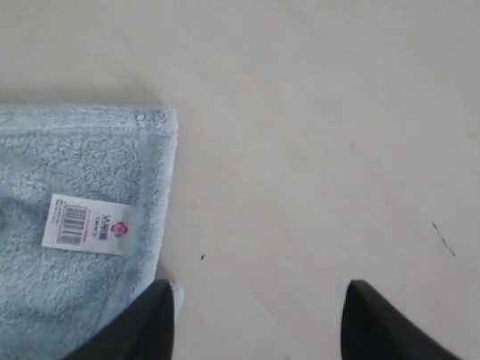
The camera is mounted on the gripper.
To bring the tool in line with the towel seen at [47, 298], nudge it left.
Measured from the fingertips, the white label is 0.182 metres away.
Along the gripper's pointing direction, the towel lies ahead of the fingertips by 0.119 metres.
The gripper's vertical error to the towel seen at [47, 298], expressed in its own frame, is 0.073 metres down.
